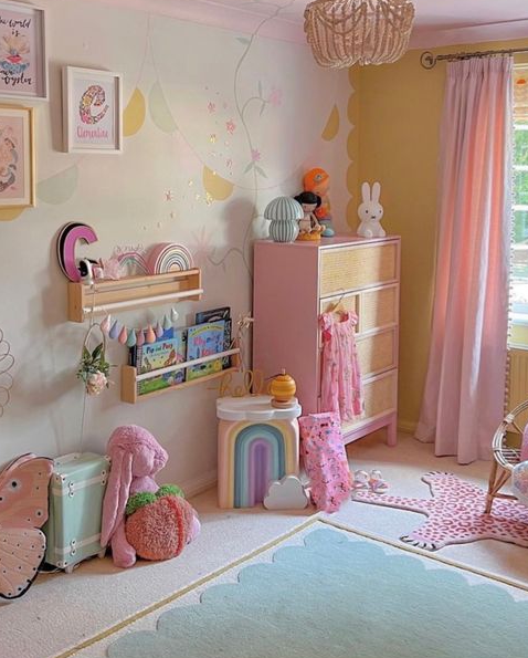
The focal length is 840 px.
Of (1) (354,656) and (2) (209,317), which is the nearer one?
(1) (354,656)

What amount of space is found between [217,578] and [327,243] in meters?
1.62

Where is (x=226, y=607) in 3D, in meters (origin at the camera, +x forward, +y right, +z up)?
(2.92, -0.13, -0.94)

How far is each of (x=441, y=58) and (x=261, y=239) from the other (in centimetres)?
134

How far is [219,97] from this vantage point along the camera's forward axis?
12.4ft

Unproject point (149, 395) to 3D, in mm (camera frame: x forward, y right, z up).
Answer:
(3576, -484, -279)

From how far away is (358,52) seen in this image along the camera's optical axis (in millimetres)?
2352

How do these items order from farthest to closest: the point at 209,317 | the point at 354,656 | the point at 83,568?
the point at 209,317, the point at 83,568, the point at 354,656

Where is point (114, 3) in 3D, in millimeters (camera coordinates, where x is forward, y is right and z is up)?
(3222, -588, 1274)

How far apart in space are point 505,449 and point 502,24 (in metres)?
1.94

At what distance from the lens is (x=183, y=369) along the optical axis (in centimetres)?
375

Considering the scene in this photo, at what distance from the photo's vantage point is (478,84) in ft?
13.5

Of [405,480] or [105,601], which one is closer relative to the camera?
[105,601]

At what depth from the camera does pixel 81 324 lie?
332 centimetres

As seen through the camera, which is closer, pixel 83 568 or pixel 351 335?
pixel 83 568

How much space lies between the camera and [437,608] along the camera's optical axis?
2.93m

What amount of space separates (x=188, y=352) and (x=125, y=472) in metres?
0.68

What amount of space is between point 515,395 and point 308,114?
5.83ft

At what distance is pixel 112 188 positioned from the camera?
3353 millimetres

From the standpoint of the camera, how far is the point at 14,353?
10.2 ft

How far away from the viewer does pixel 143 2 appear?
3314 mm

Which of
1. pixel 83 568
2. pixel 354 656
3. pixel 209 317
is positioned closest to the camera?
pixel 354 656

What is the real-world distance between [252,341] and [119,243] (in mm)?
996
